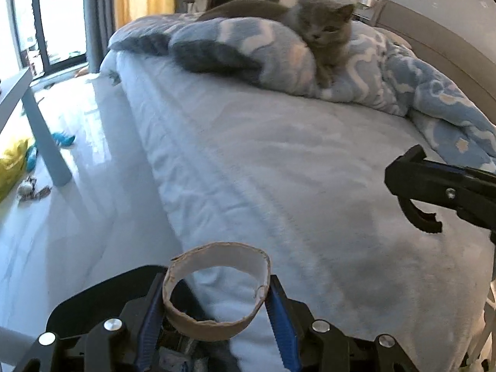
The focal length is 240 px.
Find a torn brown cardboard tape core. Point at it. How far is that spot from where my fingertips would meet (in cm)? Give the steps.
Where the fingertips would meet: at (215, 281), depth ≈ 13.1 cm
Torn brown cardboard tape core: at (242, 257), depth ≈ 12.4 cm
Forward = object depth - fingertip depth = 12.4 - 13.1 = -0.7 cm
Right of the fingertips ≈ 1.4 cm
Down from the fingertips ≈ -1.5 cm
Straight-line distance = √(forward² + right² + down²) = √((-0.7)² + 1.4² + (-1.5)²) = 2.2 cm
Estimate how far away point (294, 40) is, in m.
0.24
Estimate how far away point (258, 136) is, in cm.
22.6
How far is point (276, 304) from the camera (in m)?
0.10
